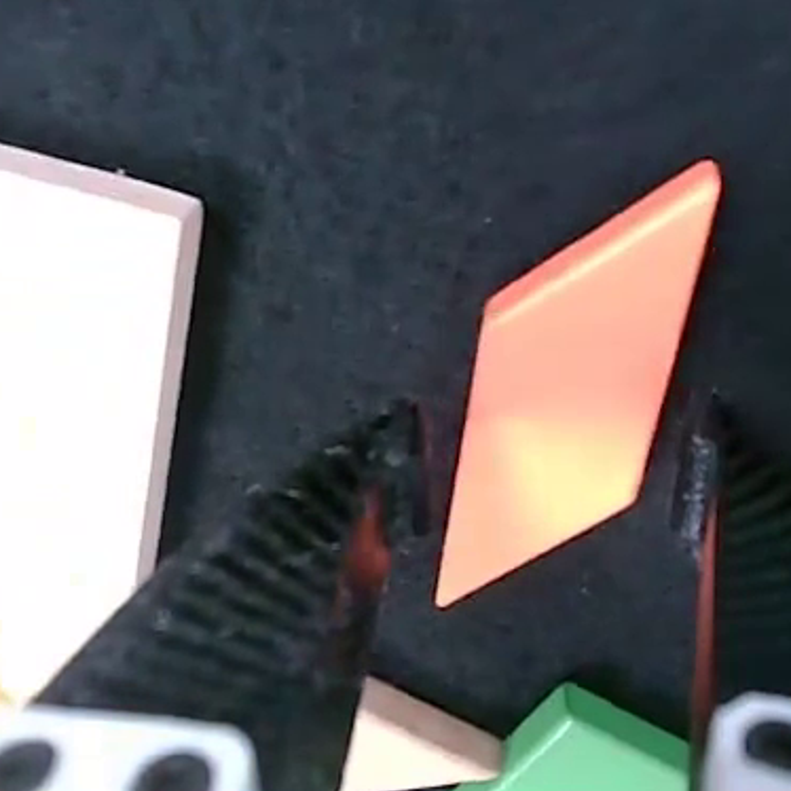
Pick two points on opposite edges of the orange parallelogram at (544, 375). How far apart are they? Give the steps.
True span ≈ 2.8 cm
Opposite edges: (474, 355), (663, 409)
Apparent span = √((663 - 474)² + (409 - 355)²) = 197 px
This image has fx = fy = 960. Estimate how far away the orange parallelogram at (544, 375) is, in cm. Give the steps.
Depth = focal length · true span / apparent span = 960 · 2.8 / 197 = 13.6 cm
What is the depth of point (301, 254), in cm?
13.3
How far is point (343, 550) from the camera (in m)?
0.101
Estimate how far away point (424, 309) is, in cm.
13.6
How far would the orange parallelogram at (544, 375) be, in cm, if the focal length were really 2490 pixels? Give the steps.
Depth = focal length · true span / apparent span = 2490 · 2.8 / 197 = 35.4 cm
